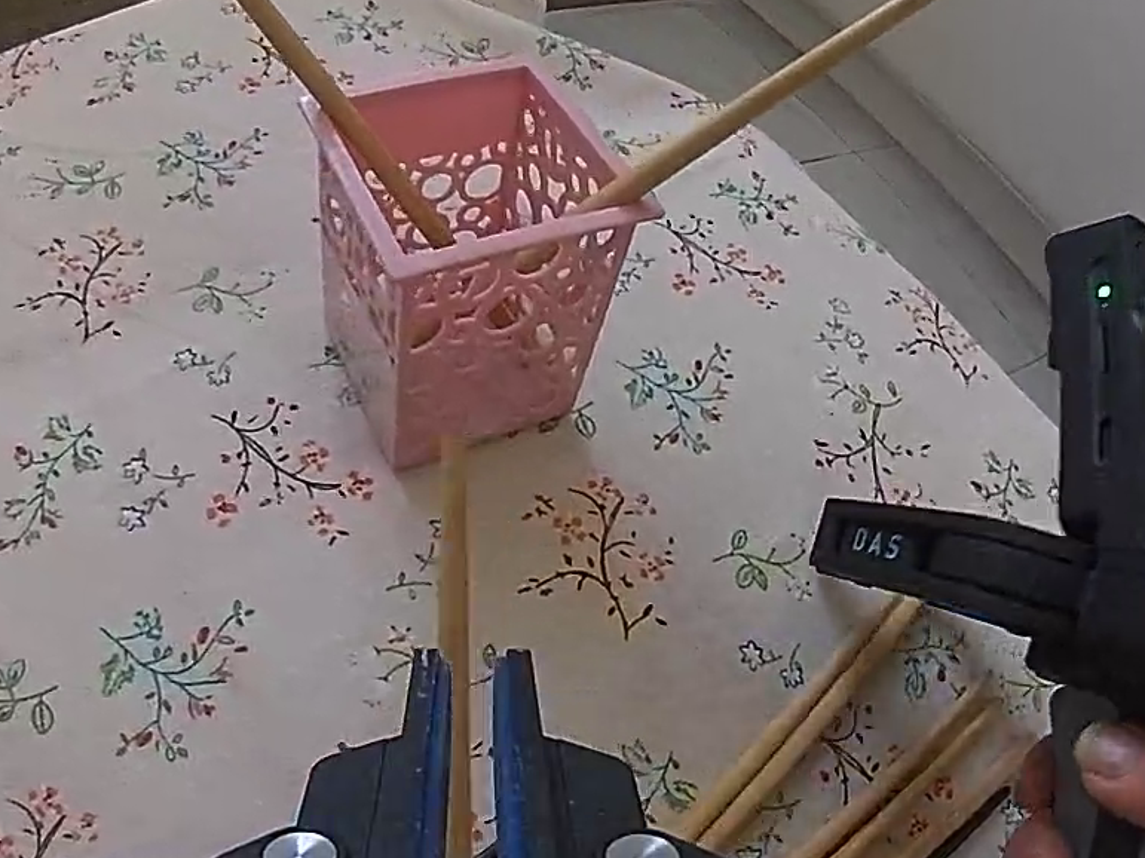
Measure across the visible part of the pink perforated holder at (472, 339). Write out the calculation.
True span ~ 11.7 cm
Edge pixels: (455, 70), (525, 426)
Apparent span = sqrt((525 - 455)**2 + (426 - 70)**2) = 363 px
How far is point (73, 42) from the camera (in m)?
0.388
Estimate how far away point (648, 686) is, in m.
0.269
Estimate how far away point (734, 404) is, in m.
0.333
